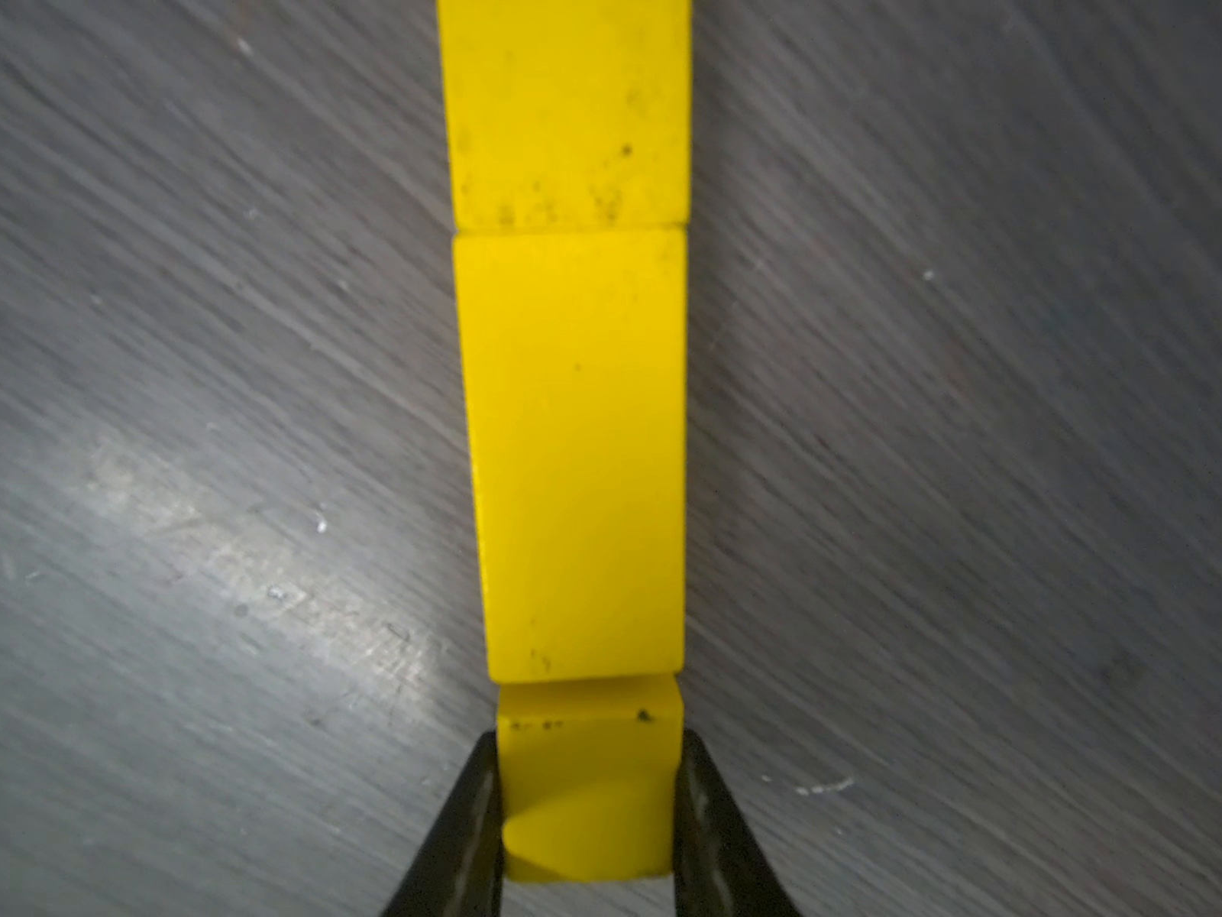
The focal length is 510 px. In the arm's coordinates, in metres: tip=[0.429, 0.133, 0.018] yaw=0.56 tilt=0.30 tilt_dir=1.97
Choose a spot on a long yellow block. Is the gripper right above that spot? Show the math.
Long yellow block: at (569, 110)
Where the gripper would land: (602, 754)
Gap right in the picture ≈ -0.005 m
Gap up in the picture ≈ 0.095 m
Picture right, in the arm's axes = (cos(yaw), sin(yaw)) = (cos(0.56), sin(0.56)) = (0.847, 0.531)
Picture up, in the arm's axes = (-sin(yaw), cos(yaw)) = (-0.531, 0.847)
Move = gap right × picture right + gap up × picture up = -0.005 × (0.847, 0.531) + 0.095 × (-0.531, 0.847) = (-0.055, 0.078) m
New position = tip + move = (0.429, 0.133) + (-0.055, 0.078) = (0.374, 0.211) m
Distance to move = √((-0.055)² + 0.078²) = 0.095 m
Lined up (within 0.02 m)? 0.095 ≥ 0.02, so no
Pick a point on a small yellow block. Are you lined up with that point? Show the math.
Small yellow block: at (585, 763)
Where the gripper would land: (602, 754)
Gap right in the picture ≈ -0.003 m
Gap up in the picture ≈ 0.010 m
Picture right, in the arm's axes = (cos(yaw), sin(yaw)) = (cos(0.56), sin(0.56)) = (0.847, 0.531)
Picture up, in the arm's axes = (-sin(yaw), cos(yaw)) = (-0.531, 0.847)
Move = gap right × picture right + gap up × picture up = -0.003 × (0.847, 0.531) + 0.010 × (-0.531, 0.847) = (-0.008, 0.007) m
New position = tip + move = (0.429, 0.133) + (-0.008, 0.007) = (0.421, 0.140) m
Distance to move = √((-0.008)² + 0.007²) = 0.011 m
Lined up (within 0.02 m)? 0.011 < 0.02, so yes
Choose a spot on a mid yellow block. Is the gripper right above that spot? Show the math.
Mid yellow block: at (579, 452)
Where the gripper would land: (602, 754)
Gap right in the picture ≈ -0.004 m
Gap up in the picture ≈ 0.056 m
Picture right, in the arm's axes = (cos(yaw), sin(yaw)) = (cos(0.56), sin(0.56)) = (0.847, 0.531)
Picture up, in the arm's axes = (-sin(yaw), cos(yaw)) = (-0.531, 0.847)
Move = gap right × picture right + gap up × picture up = -0.004 × (0.847, 0.531) + 0.056 × (-0.531, 0.847) = (-0.033, 0.045) m
New position = tip + move = (0.429, 0.133) + (-0.033, 0.045) = (0.396, 0.178) m
Distance to move = √((-0.033)² + 0.045²) = 0.056 m
Lined up (within 0.02 m)? 0.056 ≥ 0.02, so no
